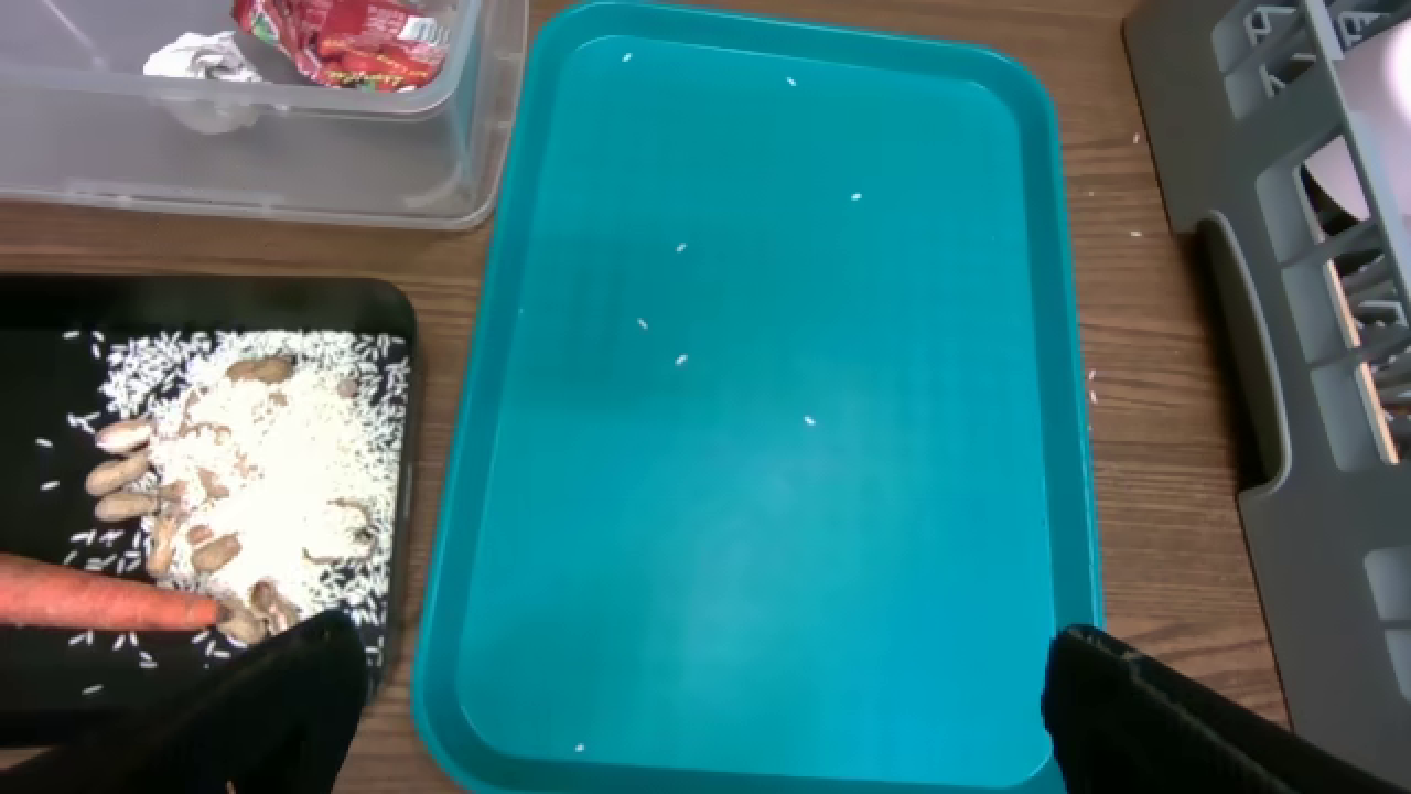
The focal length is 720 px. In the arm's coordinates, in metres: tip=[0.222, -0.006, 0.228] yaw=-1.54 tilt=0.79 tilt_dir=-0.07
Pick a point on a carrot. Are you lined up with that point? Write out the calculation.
Carrot: at (56, 596)
Where the gripper would land if lowered straight down: (649, 644)
Gap right in the picture ≈ -0.235 m
Gap up in the picture ≈ 0.014 m
Picture right, in the arm's axes = (cos(yaw), sin(yaw)) = (cos(-1.54), sin(-1.54)) = (0.031, -1.000)
Picture up, in the arm's axes = (-sin(yaw), cos(yaw)) = (1.000, 0.031)
Move = gap right × picture right + gap up × picture up = -0.235 × (0.031, -1.000) + 0.014 × (1.000, 0.031) = (0.007, 0.235) m
Target = tip + move = (0.222, -0.006) + (0.007, 0.235) = (0.229, 0.229) m
Distance to move = √(0.007² + 0.235²) = 0.235 m
Lined up (within 0.02 m)? 0.235 ≥ 0.02, so no
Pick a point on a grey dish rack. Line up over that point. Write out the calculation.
Grey dish rack: at (1246, 111)
Where the gripper would land if lowered straight down: (649, 644)
Gap right in the picture ≈ 0.301 m
Gap up in the picture ≈ 0.268 m
Picture right, in the arm's axes = (cos(yaw), sin(yaw)) = (cos(-1.54), sin(-1.54)) = (0.031, -1.000)
Picture up, in the arm's axes = (-sin(yaw), cos(yaw)) = (1.000, 0.031)
Move = gap right × picture right + gap up × picture up = 0.301 × (0.031, -1.000) + 0.268 × (1.000, 0.031) = (0.277, -0.293) m
Target = tip + move = (0.222, -0.006) + (0.277, -0.293) = (0.499, -0.299) m
Distance to move = √(0.277² + (-0.293)²) = 0.403 m
Already lined up (within 0.02 m)? 0.403 ≥ 0.02, so no
